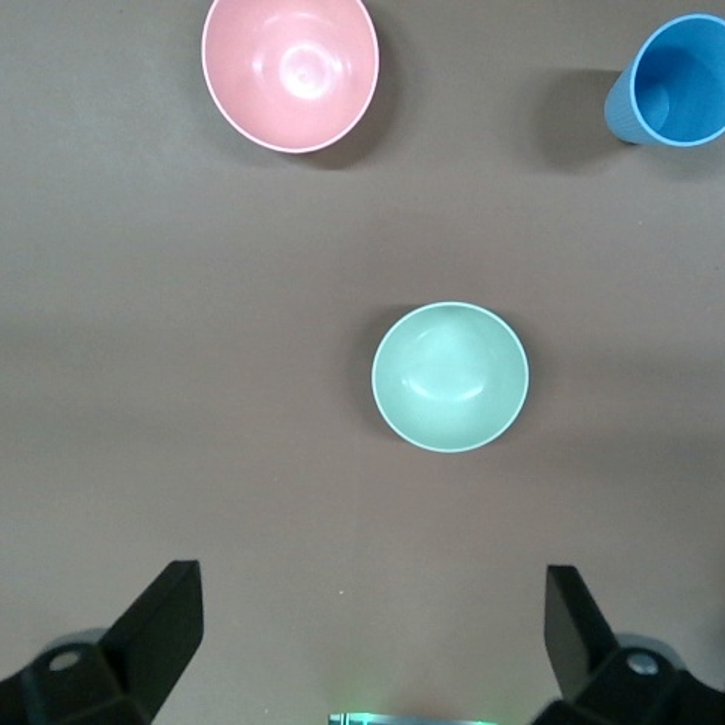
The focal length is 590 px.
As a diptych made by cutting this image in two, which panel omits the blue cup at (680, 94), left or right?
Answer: left
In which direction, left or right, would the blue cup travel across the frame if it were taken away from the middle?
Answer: right
